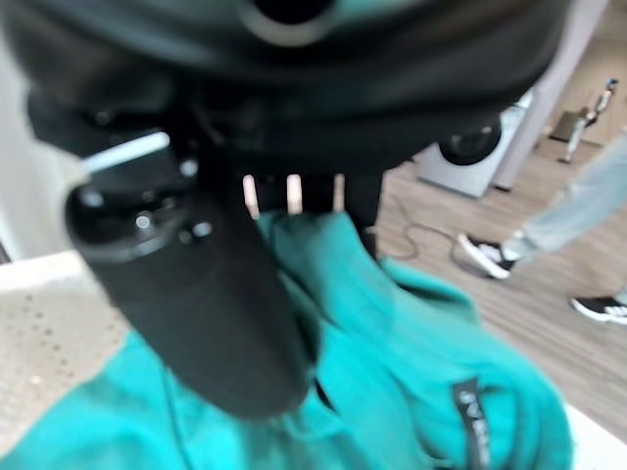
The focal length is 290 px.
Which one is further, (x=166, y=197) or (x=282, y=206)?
(x=282, y=206)

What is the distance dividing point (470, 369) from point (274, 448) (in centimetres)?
6.4

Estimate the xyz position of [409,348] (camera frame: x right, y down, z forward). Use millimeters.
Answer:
(30, 31, 90)

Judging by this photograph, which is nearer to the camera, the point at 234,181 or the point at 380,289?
the point at 234,181

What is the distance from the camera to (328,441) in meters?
0.089

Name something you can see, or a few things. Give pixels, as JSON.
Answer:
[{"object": "washing machine", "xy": [470, 148]}, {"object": "teal garment", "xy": [422, 352]}]

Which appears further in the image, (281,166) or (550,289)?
(550,289)

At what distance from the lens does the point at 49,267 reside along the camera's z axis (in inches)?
7.58

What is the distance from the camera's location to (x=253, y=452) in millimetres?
86

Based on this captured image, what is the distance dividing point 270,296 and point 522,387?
0.083 m

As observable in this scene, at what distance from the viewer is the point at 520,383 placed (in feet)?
0.293

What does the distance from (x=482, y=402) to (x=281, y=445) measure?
0.063 m

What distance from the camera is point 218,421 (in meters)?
0.088

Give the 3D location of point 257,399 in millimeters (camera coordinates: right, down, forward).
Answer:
(-14, 40, 76)

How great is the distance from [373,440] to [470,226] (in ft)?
6.044

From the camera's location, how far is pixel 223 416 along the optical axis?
8.8cm

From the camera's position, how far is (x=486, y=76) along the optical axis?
4.9cm

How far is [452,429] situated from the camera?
92 millimetres
